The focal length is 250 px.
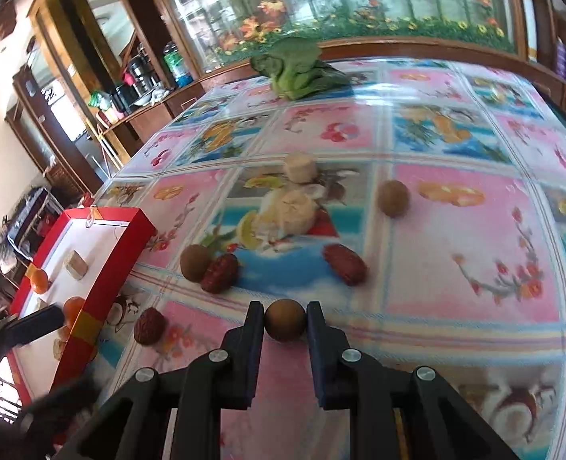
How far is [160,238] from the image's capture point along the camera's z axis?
212mm

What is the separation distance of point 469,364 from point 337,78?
352 mm

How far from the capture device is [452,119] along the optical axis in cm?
20.9

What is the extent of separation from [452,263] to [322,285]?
0.255 feet

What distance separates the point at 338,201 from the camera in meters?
0.173

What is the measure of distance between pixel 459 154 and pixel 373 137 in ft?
0.277

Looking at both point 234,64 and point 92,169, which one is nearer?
point 234,64

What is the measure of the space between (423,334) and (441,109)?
0.266 m

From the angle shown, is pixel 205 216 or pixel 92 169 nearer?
pixel 205 216

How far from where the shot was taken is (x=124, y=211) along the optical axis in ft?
0.724

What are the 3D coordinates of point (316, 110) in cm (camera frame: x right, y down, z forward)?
(4.3, -15.5, 29.1)

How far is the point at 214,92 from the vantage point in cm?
53.6

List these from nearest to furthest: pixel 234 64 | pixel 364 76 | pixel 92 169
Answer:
pixel 364 76
pixel 234 64
pixel 92 169

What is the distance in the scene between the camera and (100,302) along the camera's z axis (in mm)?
161

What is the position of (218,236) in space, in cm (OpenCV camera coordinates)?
(-5.0, 0.4, 18.8)

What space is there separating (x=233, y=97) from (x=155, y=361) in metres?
0.494

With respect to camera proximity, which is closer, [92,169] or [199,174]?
[199,174]

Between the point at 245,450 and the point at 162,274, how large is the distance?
0.469 ft

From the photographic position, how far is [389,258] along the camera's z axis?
0.132 metres

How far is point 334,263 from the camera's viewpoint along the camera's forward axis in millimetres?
130

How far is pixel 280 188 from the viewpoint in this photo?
201 millimetres

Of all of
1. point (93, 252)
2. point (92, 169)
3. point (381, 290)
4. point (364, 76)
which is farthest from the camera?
point (92, 169)

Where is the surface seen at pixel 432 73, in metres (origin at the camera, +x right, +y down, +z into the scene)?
(0.252, -0.272, 0.299)
